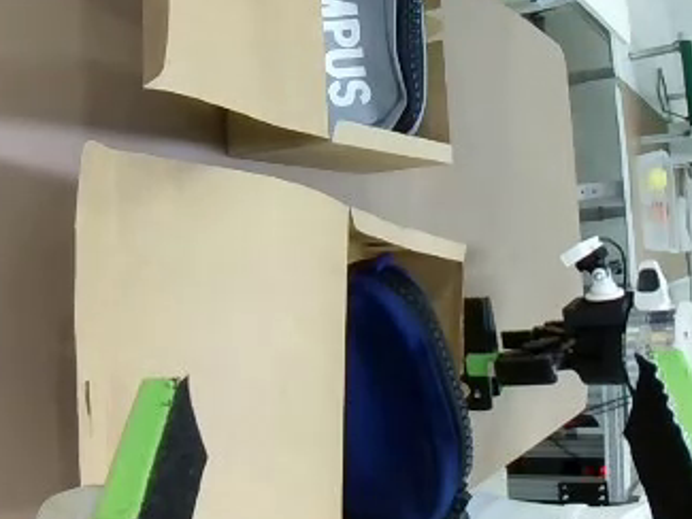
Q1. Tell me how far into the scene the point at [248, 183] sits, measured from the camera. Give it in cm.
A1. roughly 41.2 cm

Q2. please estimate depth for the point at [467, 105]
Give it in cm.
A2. roughly 85.2 cm

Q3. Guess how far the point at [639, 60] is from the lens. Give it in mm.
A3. roughly 2145 mm

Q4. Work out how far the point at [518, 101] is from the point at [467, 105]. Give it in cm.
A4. roughly 17.0 cm

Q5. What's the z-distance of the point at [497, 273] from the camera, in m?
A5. roughly 0.903 m

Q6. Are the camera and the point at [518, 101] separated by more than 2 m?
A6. nope

